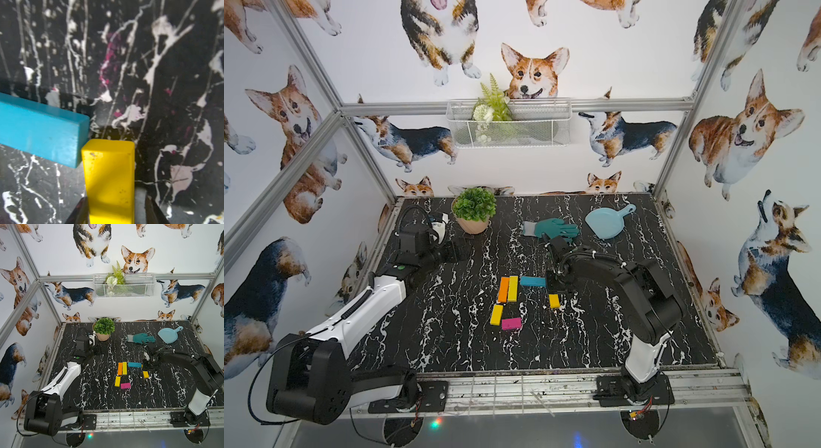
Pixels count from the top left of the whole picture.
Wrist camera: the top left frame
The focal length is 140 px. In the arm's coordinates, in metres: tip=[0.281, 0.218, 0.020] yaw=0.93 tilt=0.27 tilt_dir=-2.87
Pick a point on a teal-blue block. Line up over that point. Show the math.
Teal-blue block: pixel (19, 124)
Going straight down, the gripper lands at: (118, 204)
Gap right in the image ≈ -0.062 m
Gap up in the image ≈ 0.048 m
Image right, in the arm's axes = (cos(yaw), sin(yaw)) = (cos(0.93), sin(0.93)) = (0.598, 0.802)
Image up, in the arm's axes = (-sin(yaw), cos(yaw)) = (-0.802, 0.598)
Move = gap right * image right + gap up * image up = -0.062 * (0.598, 0.802) + 0.048 * (-0.802, 0.598) = (-0.076, -0.021) m
Target = tip + move = (0.281, 0.218) + (-0.076, -0.021) = (0.205, 0.197) m
Distance to move = sqrt((-0.076)^2 + (-0.021)^2) = 0.079 m
Lined up already (within 0.02 m)? 0.079 >= 0.02, so no
